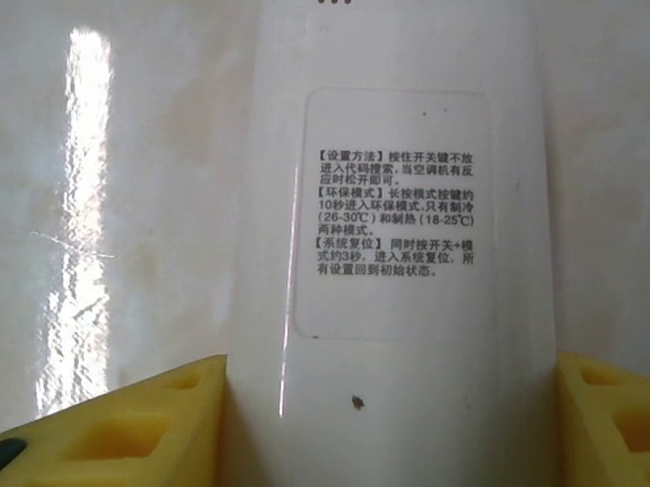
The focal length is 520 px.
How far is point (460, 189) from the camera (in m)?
0.084
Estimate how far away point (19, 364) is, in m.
0.137
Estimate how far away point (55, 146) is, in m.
0.144
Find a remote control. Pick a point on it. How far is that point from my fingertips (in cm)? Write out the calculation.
Where the fingertips would meet: at (376, 384), depth ≈ 9.3 cm
Remote control: at (399, 46), depth ≈ 9.0 cm
Ahead = object depth - fingertip depth = 9.0 - 9.3 = -0.3 cm
Right of the fingertips ≈ 0.4 cm
Down from the fingertips ≈ -6.0 cm
Straight-line distance = sqrt(ahead^2 + right^2 + down^2) = sqrt((-0.3)^2 + 0.4^2 + (-6.0)^2) = 6.0 cm
